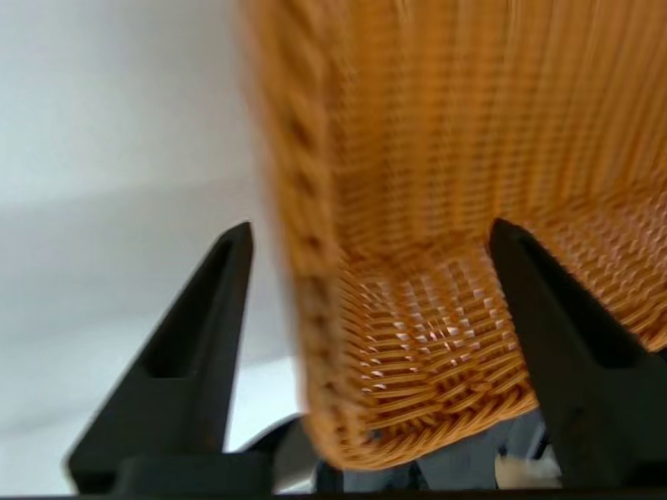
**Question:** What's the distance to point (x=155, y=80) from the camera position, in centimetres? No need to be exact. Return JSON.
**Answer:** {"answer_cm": 16}

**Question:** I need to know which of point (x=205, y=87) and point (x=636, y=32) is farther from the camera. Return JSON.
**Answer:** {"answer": "point (x=636, y=32)"}

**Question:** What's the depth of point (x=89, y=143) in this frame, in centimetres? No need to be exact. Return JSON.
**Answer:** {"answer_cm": 16}

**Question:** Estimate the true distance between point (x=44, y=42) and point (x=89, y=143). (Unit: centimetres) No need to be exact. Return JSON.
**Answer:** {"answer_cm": 3}

